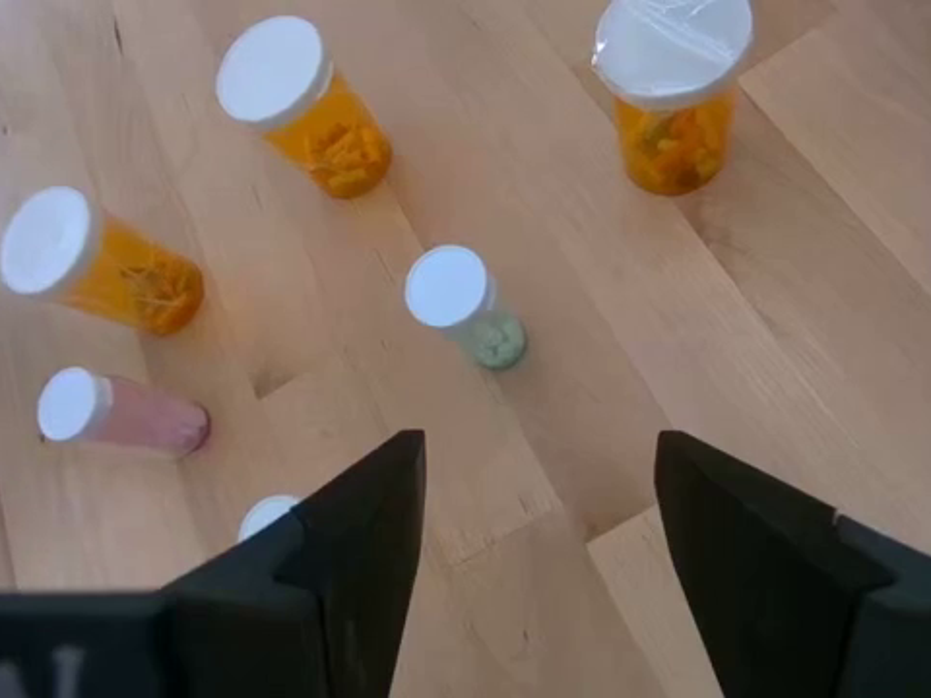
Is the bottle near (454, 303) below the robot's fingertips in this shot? No.
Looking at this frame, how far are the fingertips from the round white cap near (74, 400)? About 7.4 inches.
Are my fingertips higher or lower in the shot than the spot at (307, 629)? Higher.
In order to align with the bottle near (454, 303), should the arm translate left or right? Left.
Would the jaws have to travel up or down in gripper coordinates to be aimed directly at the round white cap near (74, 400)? Down.
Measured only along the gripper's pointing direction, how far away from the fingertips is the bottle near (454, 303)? About 3.3 inches.
